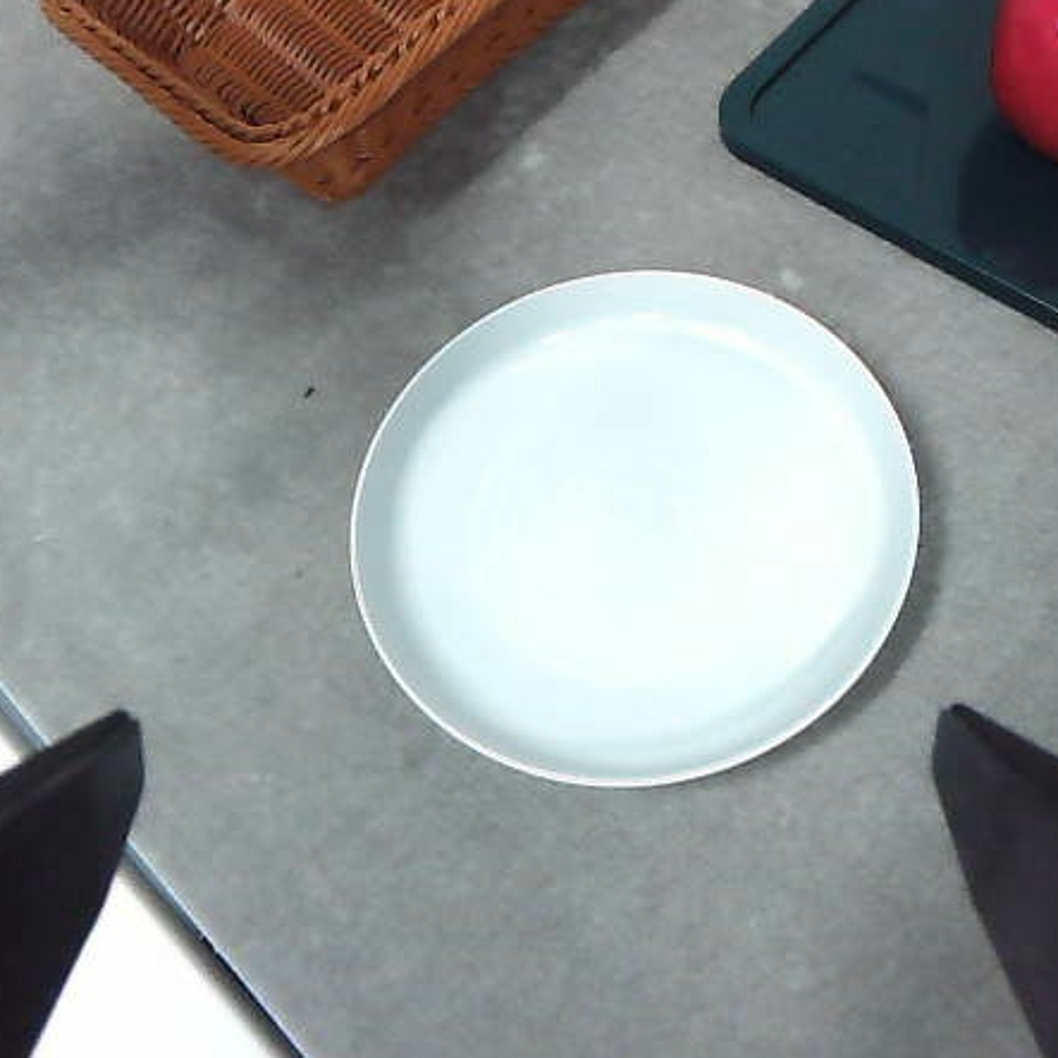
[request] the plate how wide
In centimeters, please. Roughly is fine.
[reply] The span of the plate from edge to edge is 18 cm.
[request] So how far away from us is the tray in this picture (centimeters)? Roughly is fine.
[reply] Looking through the camera, the tray is about 42 cm away.
